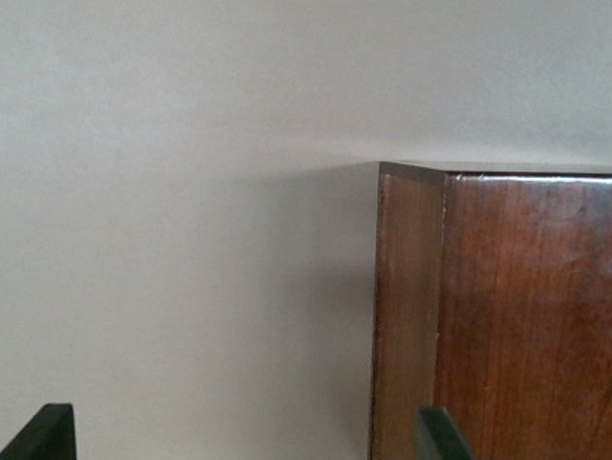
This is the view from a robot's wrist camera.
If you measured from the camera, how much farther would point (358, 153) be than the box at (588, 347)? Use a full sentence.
The depth of point (358, 153) minus the depth of the box at (588, 347) comes out to 0.179 meters.
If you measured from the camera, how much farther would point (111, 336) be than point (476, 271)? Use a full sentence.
The depth of point (111, 336) minus the depth of point (476, 271) comes out to 0.199 meters.
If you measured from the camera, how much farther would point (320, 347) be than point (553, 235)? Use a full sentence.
The depth of point (320, 347) minus the depth of point (553, 235) comes out to 0.220 meters.
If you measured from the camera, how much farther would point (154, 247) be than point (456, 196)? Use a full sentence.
The depth of point (154, 247) minus the depth of point (456, 196) comes out to 0.197 meters.
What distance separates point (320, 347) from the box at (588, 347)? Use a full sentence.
The actual distance between point (320, 347) and the box at (588, 347) is close to 0.280 meters.
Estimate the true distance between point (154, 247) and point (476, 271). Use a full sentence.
The segment joining point (154, 247) and point (476, 271) has a length of 0.332 meters.
